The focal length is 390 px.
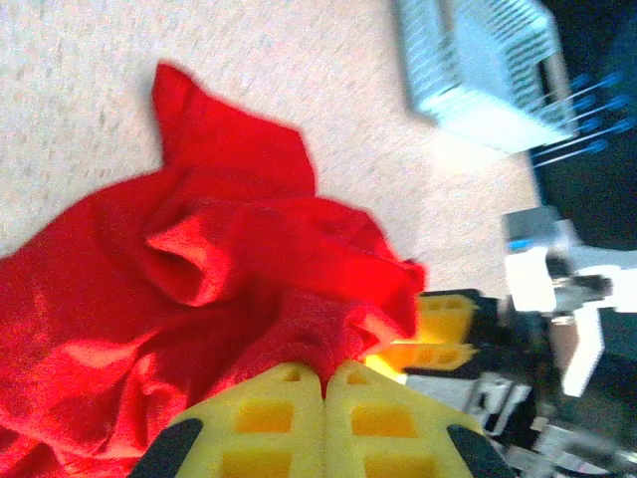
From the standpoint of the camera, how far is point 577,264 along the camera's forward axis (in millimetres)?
159

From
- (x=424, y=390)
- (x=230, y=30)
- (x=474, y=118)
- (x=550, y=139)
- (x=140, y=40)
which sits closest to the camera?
(x=424, y=390)

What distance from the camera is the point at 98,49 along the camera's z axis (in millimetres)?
267

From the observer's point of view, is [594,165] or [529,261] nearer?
[529,261]

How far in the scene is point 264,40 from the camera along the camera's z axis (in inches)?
14.08

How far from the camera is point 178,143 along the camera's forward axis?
272mm

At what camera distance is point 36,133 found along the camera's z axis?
0.235 metres

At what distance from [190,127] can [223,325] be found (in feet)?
0.476

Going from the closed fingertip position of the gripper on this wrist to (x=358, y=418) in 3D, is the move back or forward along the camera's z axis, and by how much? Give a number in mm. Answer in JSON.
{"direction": "back", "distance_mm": 24}

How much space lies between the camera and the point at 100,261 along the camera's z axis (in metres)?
0.219

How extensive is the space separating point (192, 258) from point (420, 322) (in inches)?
5.55

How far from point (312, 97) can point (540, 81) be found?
43.6 centimetres

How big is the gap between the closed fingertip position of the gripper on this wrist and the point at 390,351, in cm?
13.1

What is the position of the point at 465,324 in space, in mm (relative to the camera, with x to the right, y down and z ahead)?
(87, 50, 228)

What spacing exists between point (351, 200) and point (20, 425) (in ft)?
0.971

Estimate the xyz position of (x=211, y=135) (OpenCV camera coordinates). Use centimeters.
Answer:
(-7.9, -7.6, 28.5)

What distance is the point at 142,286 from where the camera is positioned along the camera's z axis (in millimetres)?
221

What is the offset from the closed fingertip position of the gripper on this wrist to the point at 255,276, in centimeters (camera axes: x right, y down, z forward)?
(-3.6, -1.4, 11.9)

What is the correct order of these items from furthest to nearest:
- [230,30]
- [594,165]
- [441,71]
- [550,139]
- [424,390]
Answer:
[594,165] > [550,139] > [441,71] > [230,30] > [424,390]

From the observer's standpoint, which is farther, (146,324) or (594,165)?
(594,165)

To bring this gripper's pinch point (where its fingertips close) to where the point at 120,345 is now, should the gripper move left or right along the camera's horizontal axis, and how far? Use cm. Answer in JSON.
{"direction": "left", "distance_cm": 10.2}

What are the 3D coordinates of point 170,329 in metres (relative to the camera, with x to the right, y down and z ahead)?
(-0.080, 0.049, 0.209)

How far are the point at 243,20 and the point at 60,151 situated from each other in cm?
20.2

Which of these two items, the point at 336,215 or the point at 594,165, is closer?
the point at 336,215

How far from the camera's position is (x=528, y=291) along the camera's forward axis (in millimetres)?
172

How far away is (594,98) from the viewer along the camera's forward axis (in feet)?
1.966

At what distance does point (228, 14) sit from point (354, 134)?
0.162 meters
